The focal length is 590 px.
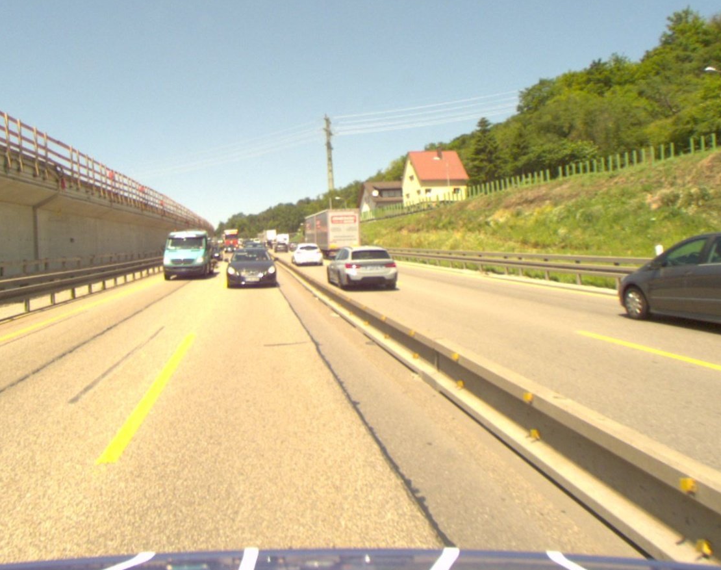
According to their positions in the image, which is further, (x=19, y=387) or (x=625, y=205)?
(x=625, y=205)

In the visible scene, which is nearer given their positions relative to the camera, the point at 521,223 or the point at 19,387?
the point at 19,387

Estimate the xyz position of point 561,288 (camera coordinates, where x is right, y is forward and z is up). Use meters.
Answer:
(5.82, 19.72, -0.04)

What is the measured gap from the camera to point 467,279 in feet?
80.1

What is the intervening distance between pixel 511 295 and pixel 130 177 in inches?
1147

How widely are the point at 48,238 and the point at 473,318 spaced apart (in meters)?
20.5

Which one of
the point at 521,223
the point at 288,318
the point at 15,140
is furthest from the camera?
the point at 521,223

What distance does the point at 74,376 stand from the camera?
7378 millimetres

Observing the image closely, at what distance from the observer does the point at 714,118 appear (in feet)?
169

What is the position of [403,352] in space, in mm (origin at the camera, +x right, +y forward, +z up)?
(426, 7788, -846)

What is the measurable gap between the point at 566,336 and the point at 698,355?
1.93 metres

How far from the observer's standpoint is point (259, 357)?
8.72 meters

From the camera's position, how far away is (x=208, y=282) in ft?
82.2

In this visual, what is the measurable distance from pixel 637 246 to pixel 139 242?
1349 inches

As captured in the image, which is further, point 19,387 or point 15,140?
point 15,140

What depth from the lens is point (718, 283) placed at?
1000cm

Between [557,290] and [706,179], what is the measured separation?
1941 centimetres

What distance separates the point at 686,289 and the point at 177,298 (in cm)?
1314

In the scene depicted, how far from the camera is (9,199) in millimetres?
20434

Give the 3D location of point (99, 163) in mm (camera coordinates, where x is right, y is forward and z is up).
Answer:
(-14608, 30159, 6685)

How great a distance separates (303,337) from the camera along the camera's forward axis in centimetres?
1069

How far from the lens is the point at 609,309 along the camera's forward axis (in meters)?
14.8

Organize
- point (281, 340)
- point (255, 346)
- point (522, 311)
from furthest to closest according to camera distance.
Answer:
point (522, 311) → point (281, 340) → point (255, 346)
